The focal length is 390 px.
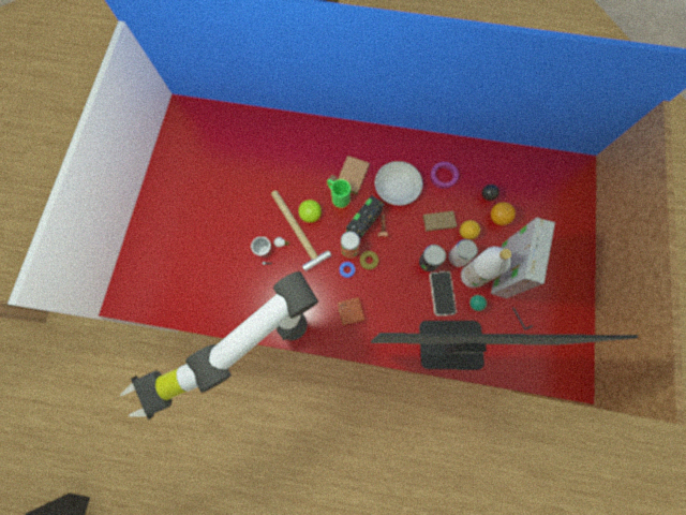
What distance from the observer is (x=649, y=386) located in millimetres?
1102

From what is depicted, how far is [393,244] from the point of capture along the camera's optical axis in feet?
4.850

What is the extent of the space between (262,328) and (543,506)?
1767 mm

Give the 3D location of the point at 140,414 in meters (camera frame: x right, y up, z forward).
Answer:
(-0.524, -0.407, 1.014)

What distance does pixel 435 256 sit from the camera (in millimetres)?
1350

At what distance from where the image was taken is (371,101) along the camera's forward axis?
1.483 m

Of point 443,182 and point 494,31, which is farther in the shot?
point 443,182

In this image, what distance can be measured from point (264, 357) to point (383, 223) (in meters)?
1.038

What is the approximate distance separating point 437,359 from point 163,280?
1.036 m

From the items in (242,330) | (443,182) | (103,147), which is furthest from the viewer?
(443,182)

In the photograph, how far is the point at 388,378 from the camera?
2.016 meters

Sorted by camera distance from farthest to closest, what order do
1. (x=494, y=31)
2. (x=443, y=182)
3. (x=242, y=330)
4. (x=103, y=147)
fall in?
(x=443, y=182), (x=103, y=147), (x=494, y=31), (x=242, y=330)

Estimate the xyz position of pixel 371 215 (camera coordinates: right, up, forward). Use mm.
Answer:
(103, 153, 1413)

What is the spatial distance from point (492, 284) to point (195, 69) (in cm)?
137.3

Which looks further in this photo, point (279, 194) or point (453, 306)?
point (279, 194)

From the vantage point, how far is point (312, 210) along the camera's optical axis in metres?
1.437

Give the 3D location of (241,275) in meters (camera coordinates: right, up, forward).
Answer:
(-0.377, -0.066, 1.454)

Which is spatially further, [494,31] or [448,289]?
[448,289]

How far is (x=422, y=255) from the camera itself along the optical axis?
1.378 meters

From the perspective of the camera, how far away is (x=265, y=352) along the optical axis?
205.6 centimetres

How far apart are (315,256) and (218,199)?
459 millimetres

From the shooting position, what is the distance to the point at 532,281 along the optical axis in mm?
1164

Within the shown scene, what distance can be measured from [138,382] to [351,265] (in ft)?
2.500
